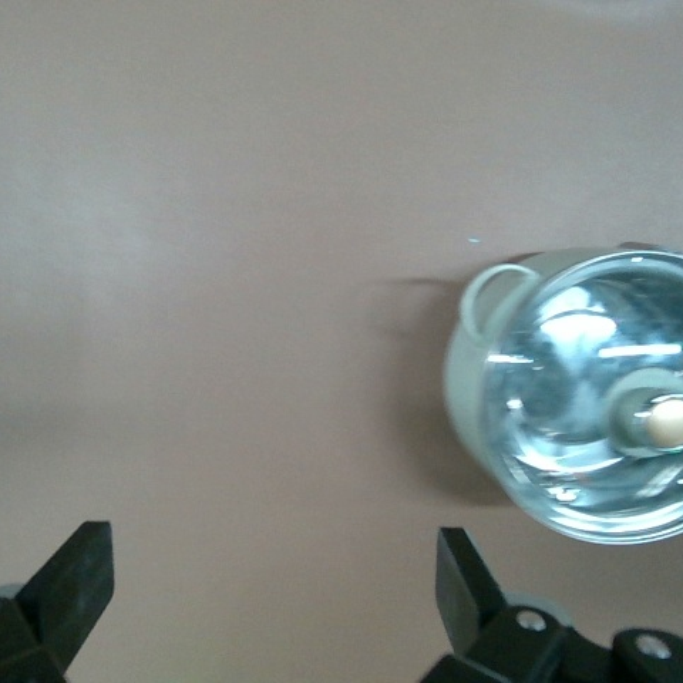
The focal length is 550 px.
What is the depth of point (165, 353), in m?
0.583
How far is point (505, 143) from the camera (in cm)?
54.6
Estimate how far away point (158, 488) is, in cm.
60.4
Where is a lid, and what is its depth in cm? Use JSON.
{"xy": [616, 394], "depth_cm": 41.2}
